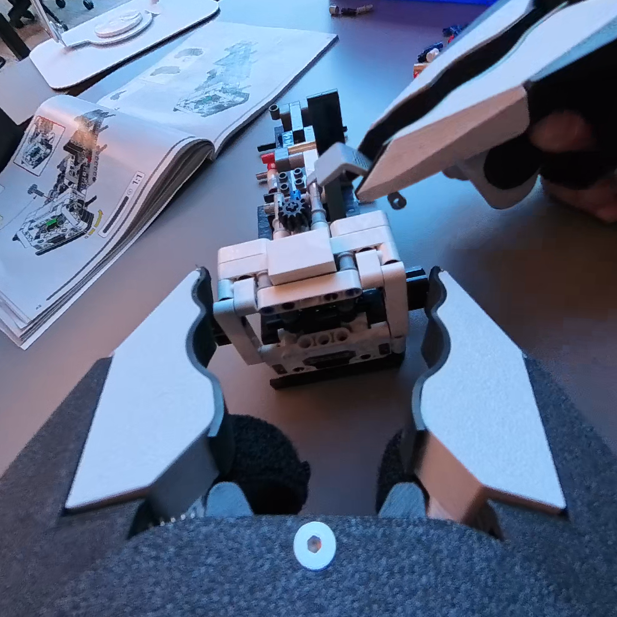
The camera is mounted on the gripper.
i need the depth for the spot at pixel [365, 374]
(Unit: m)
0.169
i need the depth for the spot at pixel [139, 114]
(Unit: m)
0.325
i need the depth for the spot at pixel [606, 243]
(Unit: m)
0.178
i need the depth for the spot at pixel [22, 215]
(Unit: m)
0.286
